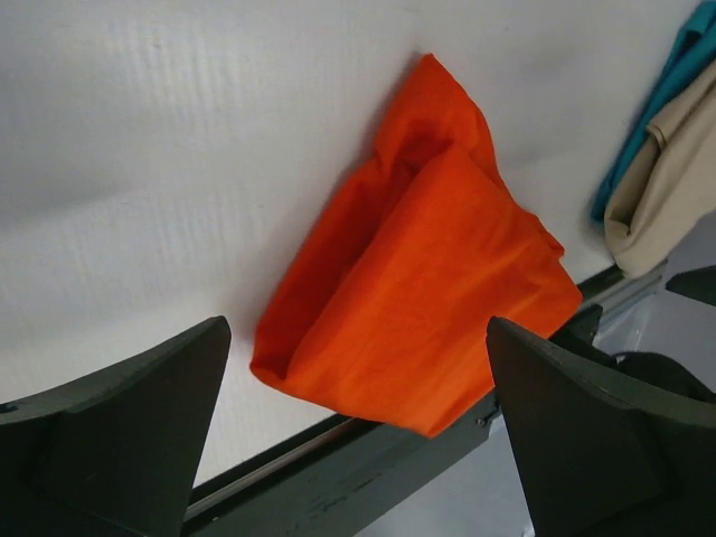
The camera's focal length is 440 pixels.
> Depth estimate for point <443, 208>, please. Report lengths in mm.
246 millimeters
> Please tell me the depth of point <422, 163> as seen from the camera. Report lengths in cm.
24.8 centimeters
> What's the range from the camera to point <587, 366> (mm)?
98 millimeters
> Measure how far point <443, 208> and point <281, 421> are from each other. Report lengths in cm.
17.8 centimeters
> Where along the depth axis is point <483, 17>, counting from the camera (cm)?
26.4 centimeters
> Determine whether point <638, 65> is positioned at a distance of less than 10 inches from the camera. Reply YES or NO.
NO
